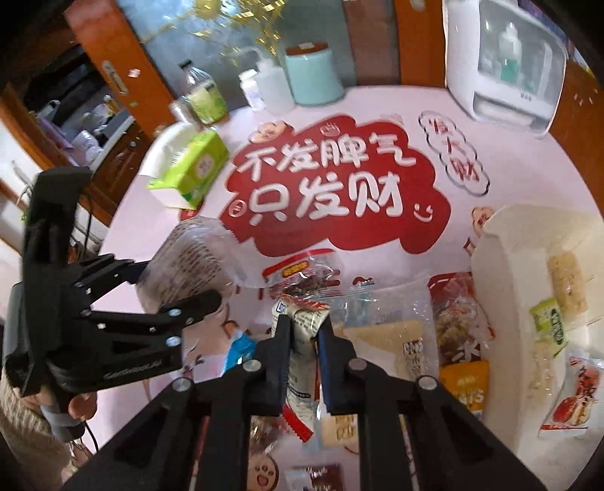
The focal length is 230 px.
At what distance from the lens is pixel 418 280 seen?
0.217m

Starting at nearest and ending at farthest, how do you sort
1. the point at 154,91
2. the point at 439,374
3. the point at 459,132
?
the point at 439,374 → the point at 459,132 → the point at 154,91

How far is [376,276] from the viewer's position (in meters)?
0.231

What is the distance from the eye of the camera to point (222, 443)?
0.133ft

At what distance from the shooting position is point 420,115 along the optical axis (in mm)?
332

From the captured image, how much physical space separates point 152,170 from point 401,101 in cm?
48.4

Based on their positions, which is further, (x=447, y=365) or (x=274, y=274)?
(x=274, y=274)

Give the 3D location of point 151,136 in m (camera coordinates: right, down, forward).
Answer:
(-0.498, -0.409, 0.560)

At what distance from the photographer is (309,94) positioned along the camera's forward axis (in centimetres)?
37.9

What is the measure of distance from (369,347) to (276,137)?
0.379m

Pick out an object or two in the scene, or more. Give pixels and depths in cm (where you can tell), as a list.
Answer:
- cream bin [502,287]
- white lipo pack [300,363]: 11.4 cm

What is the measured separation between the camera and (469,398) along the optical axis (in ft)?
0.431

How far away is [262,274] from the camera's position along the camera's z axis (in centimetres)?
26.3

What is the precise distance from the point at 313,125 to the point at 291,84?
120 millimetres

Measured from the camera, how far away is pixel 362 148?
31.8 centimetres

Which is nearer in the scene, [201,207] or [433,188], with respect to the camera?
[433,188]

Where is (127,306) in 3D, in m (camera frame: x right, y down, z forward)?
(-0.292, 0.077, 0.298)

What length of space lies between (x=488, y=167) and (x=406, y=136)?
0.486 ft
